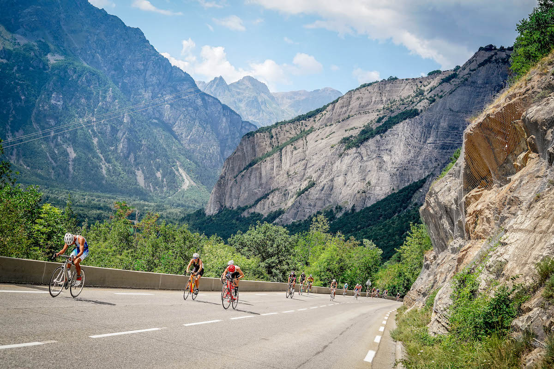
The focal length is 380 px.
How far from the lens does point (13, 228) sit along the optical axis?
31.8m

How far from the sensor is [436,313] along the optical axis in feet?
36.9

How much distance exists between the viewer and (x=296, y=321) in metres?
13.9

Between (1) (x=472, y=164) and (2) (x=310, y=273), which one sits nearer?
(1) (x=472, y=164)

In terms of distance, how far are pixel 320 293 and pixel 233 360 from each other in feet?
134

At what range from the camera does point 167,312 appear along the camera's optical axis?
10.6 meters

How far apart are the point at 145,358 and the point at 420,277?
29039 millimetres

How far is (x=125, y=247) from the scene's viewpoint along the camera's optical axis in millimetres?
71188

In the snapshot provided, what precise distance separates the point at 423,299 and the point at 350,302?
53.6 feet

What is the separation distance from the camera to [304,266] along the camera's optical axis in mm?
77250

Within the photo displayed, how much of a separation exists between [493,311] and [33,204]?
1691 inches

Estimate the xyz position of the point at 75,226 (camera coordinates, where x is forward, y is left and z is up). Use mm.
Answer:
(79875, 42312, -8773)

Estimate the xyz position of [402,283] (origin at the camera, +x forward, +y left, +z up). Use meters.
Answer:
(77.50, -25.63, -20.27)

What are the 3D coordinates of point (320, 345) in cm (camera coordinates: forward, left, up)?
(972, -110, -412)

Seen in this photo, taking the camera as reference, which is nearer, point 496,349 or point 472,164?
point 496,349

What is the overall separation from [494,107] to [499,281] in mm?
13019

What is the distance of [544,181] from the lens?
10.5m

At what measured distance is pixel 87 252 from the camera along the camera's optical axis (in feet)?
36.2

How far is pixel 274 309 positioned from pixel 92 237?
64.4 m

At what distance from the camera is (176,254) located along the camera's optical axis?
184ft

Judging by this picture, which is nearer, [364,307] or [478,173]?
[478,173]

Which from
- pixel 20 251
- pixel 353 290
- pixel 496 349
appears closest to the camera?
pixel 496 349

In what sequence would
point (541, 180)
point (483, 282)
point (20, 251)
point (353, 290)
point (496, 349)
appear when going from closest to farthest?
point (496, 349) → point (483, 282) → point (541, 180) → point (20, 251) → point (353, 290)
